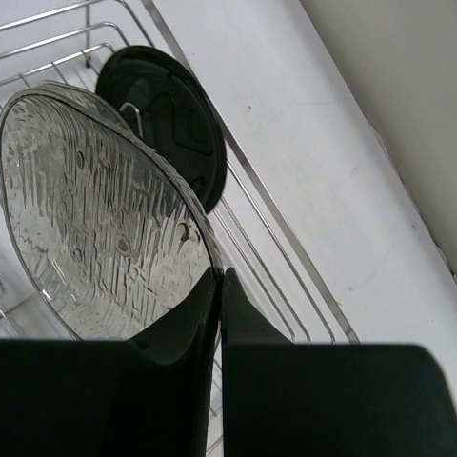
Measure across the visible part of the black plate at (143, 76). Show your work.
Real size ≈ 12.9 cm
Edges: (115, 52), (225, 171)
Size in the image = √((225 − 115)² + (171 − 52)²) = 162 px
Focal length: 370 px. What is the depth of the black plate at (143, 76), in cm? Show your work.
Distance = focal length × real size / size in the image = 370 × 12.9 / 162 = 29.5 cm
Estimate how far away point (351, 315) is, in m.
0.488
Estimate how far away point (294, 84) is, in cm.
49.2
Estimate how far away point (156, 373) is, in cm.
4.3
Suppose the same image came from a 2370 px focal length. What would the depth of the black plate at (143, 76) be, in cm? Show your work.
Distance = focal length × real size / size in the image = 2370 × 12.9 / 162 = 188.7 cm
